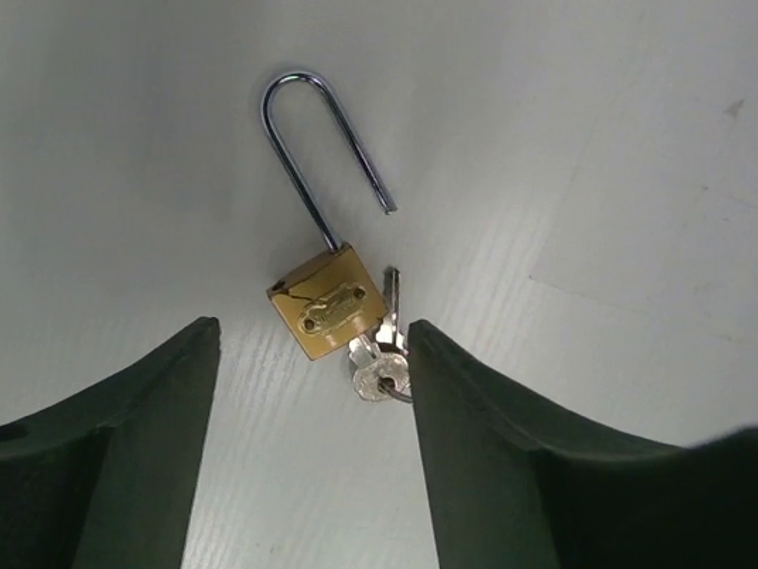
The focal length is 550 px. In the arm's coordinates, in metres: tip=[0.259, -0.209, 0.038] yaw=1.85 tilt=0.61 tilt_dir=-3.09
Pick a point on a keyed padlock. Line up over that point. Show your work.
Keyed padlock: at (328, 300)
Spot straight below the gripper: (302, 311)
Error right in the image ≈ 0.008 m
Error up in the image ≈ 0.003 m
Image right, in the arm's axes = (cos(yaw), sin(yaw)) = (cos(1.85), sin(1.85)) = (-0.276, 0.961)
Image up, in the arm's axes = (-sin(yaw), cos(yaw)) = (-0.961, -0.276)
Move = error right × image right + error up × image up = 0.008 × (-0.276, 0.961) + 0.003 × (-0.961, -0.276) = (-0.005, 0.007) m
Target = tip + move = (0.259, -0.209) + (-0.005, 0.007) = (0.254, -0.202) m
Distance to move = √((-0.005)² + 0.007²) = 0.009 m
Lined up before the move (within 0.02 m)? 0.009 < 0.02, so yes
